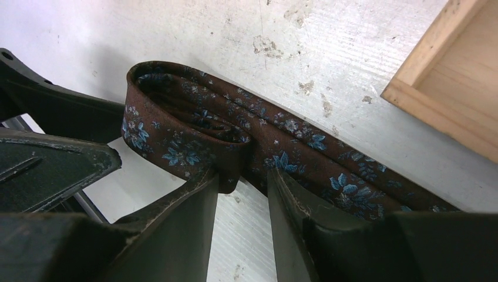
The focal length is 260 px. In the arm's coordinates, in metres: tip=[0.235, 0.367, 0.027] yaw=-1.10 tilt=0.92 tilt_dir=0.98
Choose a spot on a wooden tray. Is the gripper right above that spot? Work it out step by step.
Wooden tray: pixel (441, 87)
Spot straight below the gripper: (242, 171)
Offset right in the picture ≈ 0.093 m
Offset up in the picture ≈ 0.045 m
Picture right, in the arm's axes = (cos(yaw), sin(yaw)) = (cos(-1.10), sin(-1.10)) = (0.454, -0.891)
Picture up, in the arm's axes = (-sin(yaw), cos(yaw)) = (0.891, 0.454)
Move = offset right * picture right + offset up * picture up = 0.093 * (0.454, -0.891) + 0.045 * (0.891, 0.454) = (0.082, -0.062) m
Goal = tip + move = (0.235, 0.367) + (0.082, -0.062) = (0.317, 0.305) m
Distance to move = sqrt(0.082^2 + (-0.062)^2) = 0.103 m
Lined up (within 0.02 m)? 0.103 >= 0.02, so no
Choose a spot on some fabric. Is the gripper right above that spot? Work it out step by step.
Fabric: pixel (184, 131)
Spot straight below the gripper: (242, 171)
Offset right in the picture ≈ -0.020 m
Offset up in the picture ≈ 0.024 m
Picture right, in the arm's axes = (cos(yaw), sin(yaw)) = (cos(-1.10), sin(-1.10)) = (0.454, -0.891)
Picture up, in the arm's axes = (-sin(yaw), cos(yaw)) = (0.891, 0.454)
Move = offset right * picture right + offset up * picture up = -0.020 * (0.454, -0.891) + 0.024 * (0.891, 0.454) = (0.012, 0.029) m
Goal = tip + move = (0.235, 0.367) + (0.012, 0.029) = (0.247, 0.396) m
Distance to move = sqrt(0.012^2 + 0.029^2) = 0.031 m
Lined up (within 0.02 m)? 0.031 >= 0.02, so no
